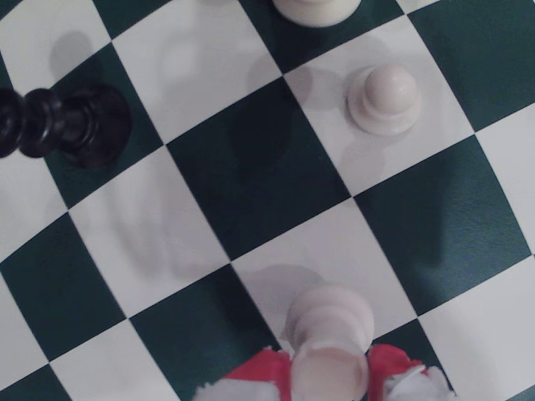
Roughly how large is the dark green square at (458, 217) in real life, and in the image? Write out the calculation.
True size ≈ 3.6 cm
Opposite edges: (386, 256), (504, 194)
Size in pixels = √((504 − 386)² + (256 − 194)²) = 133 px
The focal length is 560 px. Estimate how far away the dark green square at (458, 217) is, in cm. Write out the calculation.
Distance from the camera = focal length × true size ÷ size in pixels = 560 × 3.6 ÷ 133 = 15.2 cm
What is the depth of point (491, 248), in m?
0.143
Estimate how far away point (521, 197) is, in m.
0.139
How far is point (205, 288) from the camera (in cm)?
14.9
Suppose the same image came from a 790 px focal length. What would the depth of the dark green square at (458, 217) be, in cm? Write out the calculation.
Distance from the camera = focal length × true size ÷ size in pixels = 790 × 3.6 ÷ 133 = 21.4 cm
